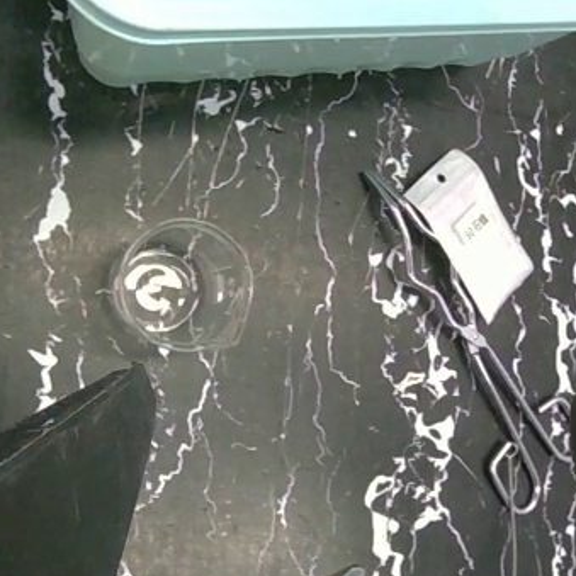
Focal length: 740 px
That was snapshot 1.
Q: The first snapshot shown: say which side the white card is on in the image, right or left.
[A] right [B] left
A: A
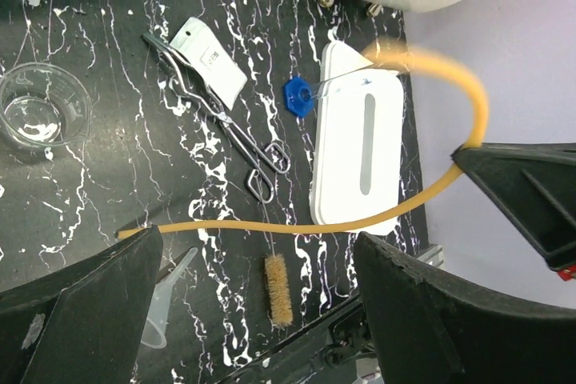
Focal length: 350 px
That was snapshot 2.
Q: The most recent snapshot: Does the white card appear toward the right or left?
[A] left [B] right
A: A
